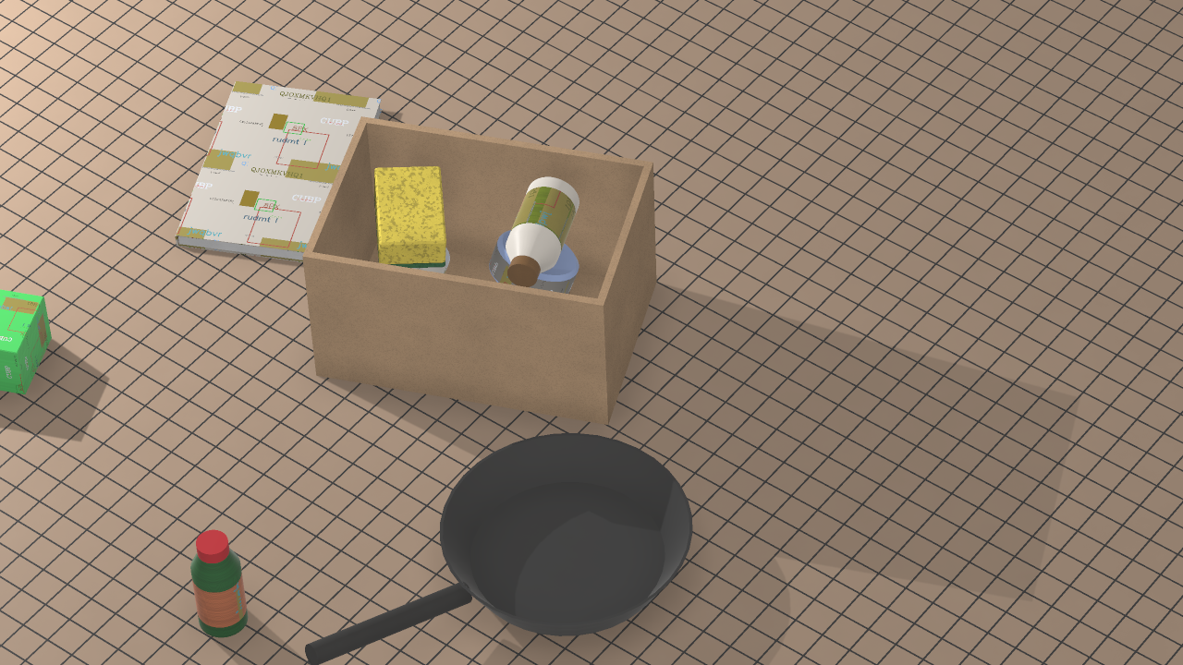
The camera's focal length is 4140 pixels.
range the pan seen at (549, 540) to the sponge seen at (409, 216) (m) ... 0.4
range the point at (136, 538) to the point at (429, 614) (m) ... 0.3
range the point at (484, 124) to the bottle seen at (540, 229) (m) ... 0.4
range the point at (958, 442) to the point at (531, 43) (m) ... 0.7
